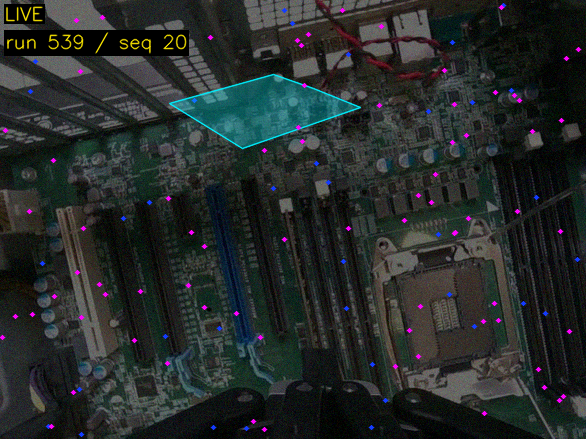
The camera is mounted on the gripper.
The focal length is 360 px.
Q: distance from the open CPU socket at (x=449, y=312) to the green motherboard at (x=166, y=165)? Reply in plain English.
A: My estimate is 18.7 cm.
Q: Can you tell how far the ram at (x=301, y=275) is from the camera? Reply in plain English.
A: About 20.9 cm.
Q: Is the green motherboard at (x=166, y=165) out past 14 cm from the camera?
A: Yes
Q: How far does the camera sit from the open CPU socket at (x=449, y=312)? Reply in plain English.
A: That's 21.1 cm.
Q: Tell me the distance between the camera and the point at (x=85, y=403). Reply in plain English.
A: Depth: 21.2 cm.
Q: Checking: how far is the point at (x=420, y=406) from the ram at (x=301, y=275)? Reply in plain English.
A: 12.5 cm
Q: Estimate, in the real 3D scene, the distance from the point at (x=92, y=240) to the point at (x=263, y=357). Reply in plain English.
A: Roughly 12.1 cm in a straight line.
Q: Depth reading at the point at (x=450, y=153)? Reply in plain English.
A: It's 20.0 cm away.
